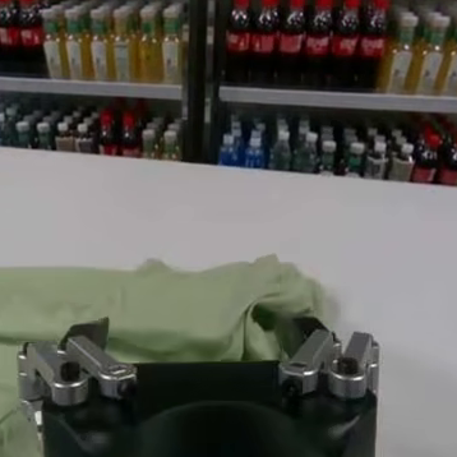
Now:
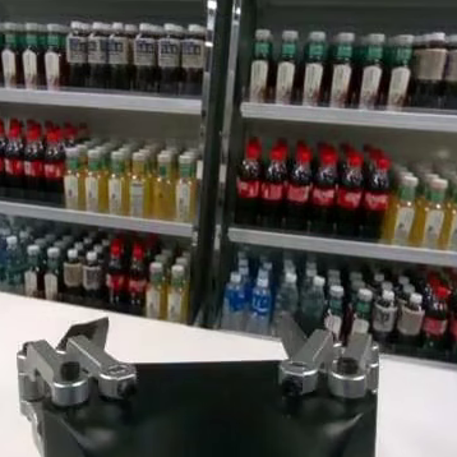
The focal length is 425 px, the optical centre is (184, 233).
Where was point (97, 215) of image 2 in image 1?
[83, 82]
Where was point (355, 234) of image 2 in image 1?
[349, 84]
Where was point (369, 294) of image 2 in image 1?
[361, 147]
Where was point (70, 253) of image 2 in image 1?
[60, 126]
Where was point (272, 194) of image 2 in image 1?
[263, 46]
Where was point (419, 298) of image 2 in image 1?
[410, 148]
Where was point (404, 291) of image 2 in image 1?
[396, 143]
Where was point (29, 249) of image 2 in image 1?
[19, 126]
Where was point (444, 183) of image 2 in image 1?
[447, 20]
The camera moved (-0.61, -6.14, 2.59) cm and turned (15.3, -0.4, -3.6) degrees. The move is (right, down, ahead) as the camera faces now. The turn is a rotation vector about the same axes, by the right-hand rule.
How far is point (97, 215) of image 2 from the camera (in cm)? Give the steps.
In image 1: (83, 82)
Lens distortion: small
With the camera's turn undone = (83, 82) rotated by (-15.3, 0.4, 3.6) degrees = (97, 196)
Disparity in y = 196 − 215 = -19 px
Pixels from centre = 196 − 233 = -37 px
Depth = (focal length × move down − pixels from centre × move ahead) ÷ disparity = (425 × (-6.14) − (-37) × 2.59) ÷ (-19) = (-2609.5 − (-95.83)) ÷ (-19) = -2513.67 ÷ (-19) = 132.3 cm
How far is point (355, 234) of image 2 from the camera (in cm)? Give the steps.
In image 1: (349, 84)
Lens distortion: small
With the camera's turn undone = (349, 84) rotated by (-15.3, 0.4, 3.6) degrees = (349, 213)
Disparity in y = 213 − 234 = -21 px
Pixels from centre = 213 − 233 = -20 px
Depth = (focal length × move down − pixels from centre × move ahead) ÷ disparity = (425 × (-6.14) − (-20) × 2.59) ÷ (-21) = (-2609.5 − (-51.8)) ÷ (-21) = -2557.7 ÷ (-21) = 121.8 cm
